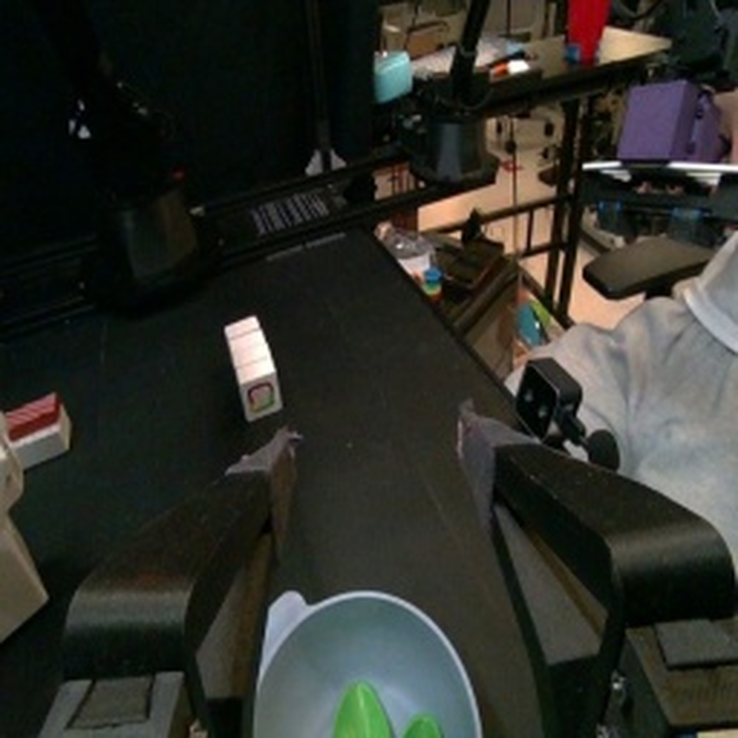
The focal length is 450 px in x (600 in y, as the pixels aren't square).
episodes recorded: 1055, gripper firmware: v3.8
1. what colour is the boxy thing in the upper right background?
It's purple.
2. For my depth test, please say which of the desk @ x=347, y=376 and the spot at pixel x=128, y=209 is the farther object.
the spot at pixel x=128, y=209
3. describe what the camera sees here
A two-fingered gripper is over a black tabletop with a bowl and some small blocks on it, with a person in a light sweatshirt on the right and a cluttered room behind.
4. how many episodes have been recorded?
1055 episodes
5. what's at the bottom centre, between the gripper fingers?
It's a bowl with some green things in it.
